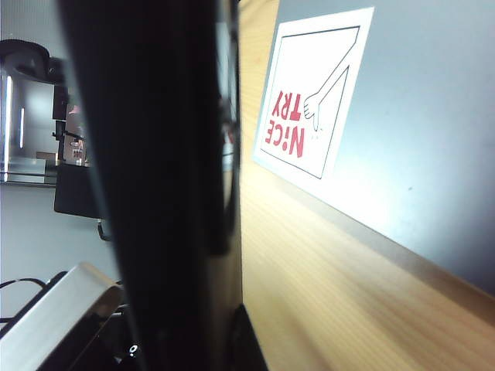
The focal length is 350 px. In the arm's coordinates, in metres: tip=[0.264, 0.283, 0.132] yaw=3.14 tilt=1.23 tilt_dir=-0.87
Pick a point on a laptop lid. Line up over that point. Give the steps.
Laptop lid: pixel (403, 131)
Going straight down, the gripper lands at: (451, 311)
Error right in the picture ≈ 0.005 m (measured in the arm's xy plane; from this camera angle, the point appears left of the landing spot)
Error up in the picture ≈ 0.070 m
Picture right, in the arm's axes = (cos(yaw), sin(yaw)) = (cos(3.14), sin(3.14)) = (-1.000, 0.002)
Picture up, in the arm's axes = (-sin(yaw), cos(yaw)) = (-0.002, -1.000)
Move = error right × picture right + error up × picture up = 0.005 × (-1.000, 0.002) + 0.070 × (-0.002, -1.000) = (-0.005, -0.070) m
Target = tip + move = (0.264, 0.283) + (-0.005, -0.070) = (0.259, 0.213) m
Distance to move = √((-0.005)² + (-0.070)²) = 0.070 m
Lined up to begin with (within 0.02 m)? 0.070 ≥ 0.02, so no
